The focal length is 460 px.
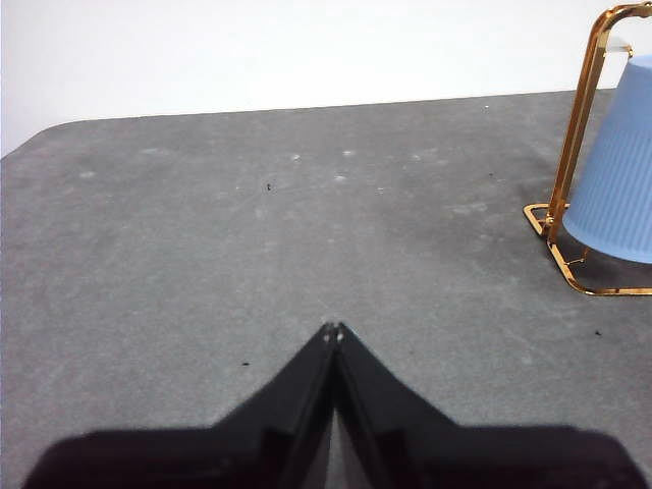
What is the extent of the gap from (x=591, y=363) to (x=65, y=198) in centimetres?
49.0

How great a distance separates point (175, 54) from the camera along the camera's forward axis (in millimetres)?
645

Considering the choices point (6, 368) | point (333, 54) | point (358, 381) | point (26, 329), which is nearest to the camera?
point (358, 381)

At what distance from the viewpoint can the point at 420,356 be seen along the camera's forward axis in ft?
0.936

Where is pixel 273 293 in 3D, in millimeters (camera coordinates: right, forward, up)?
(-44, 340, -36)

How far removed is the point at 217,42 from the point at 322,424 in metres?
0.642

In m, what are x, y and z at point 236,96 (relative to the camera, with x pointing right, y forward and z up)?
(-0.142, 0.681, 0.219)

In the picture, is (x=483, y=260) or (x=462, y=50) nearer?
(x=483, y=260)

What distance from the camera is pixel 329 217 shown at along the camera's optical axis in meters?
0.429

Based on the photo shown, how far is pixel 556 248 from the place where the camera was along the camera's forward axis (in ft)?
1.204

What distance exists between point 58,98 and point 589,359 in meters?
0.725

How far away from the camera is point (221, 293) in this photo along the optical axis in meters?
0.342

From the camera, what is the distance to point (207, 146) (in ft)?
1.939

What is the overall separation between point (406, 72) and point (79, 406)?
23.54 inches

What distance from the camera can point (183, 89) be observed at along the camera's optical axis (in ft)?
2.199

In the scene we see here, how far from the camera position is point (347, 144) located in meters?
0.578

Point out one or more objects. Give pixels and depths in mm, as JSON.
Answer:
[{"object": "blue cup", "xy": [617, 172], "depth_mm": 275}]

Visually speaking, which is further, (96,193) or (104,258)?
(96,193)
